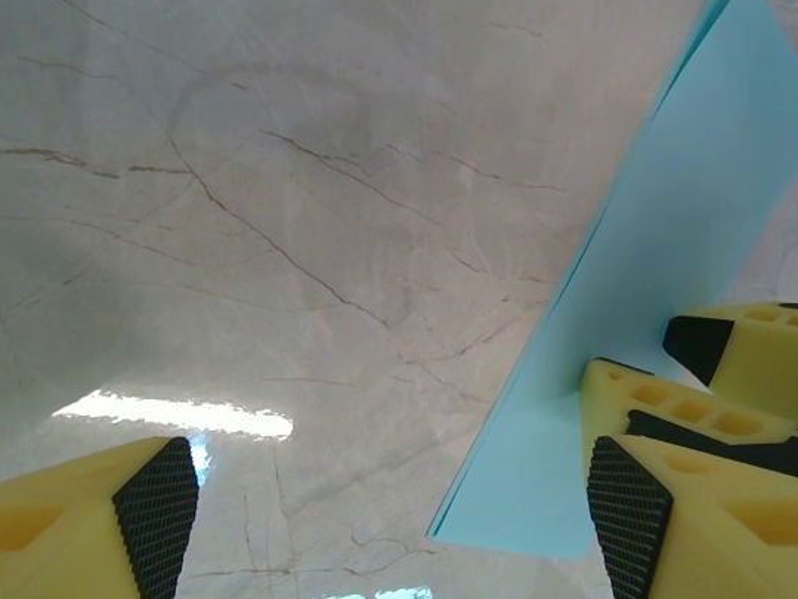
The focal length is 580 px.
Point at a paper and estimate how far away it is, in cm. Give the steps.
Location: (735, 122)
Edges: (508, 549), (781, 33)
Size in pixels = sqrt((781 - 508)^2 + (549 - 33)^2) = 584 px
Actual size: about 20.1 cm
Distance = focal length * actual size / size in pixels = 580 * 20.1 / 584 = 20.0 cm
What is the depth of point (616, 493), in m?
0.084
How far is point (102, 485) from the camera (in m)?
0.072
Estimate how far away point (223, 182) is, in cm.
10.6
